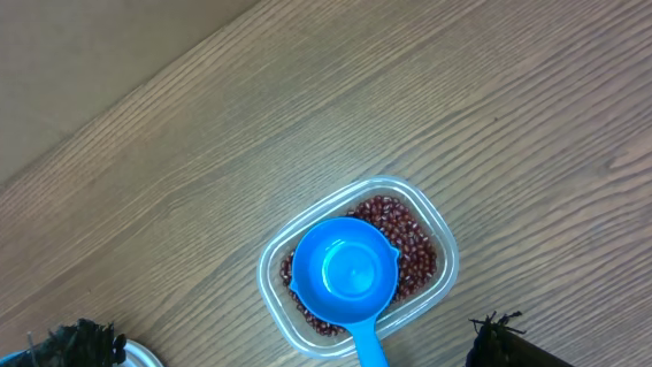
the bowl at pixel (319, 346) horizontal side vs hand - right
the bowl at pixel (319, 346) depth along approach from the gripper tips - 15.5 centimetres
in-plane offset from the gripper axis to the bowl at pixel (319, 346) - right: 1.9 centimetres, down: 15.8 centimetres
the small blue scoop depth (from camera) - 32.5 centimetres
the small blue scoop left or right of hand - right
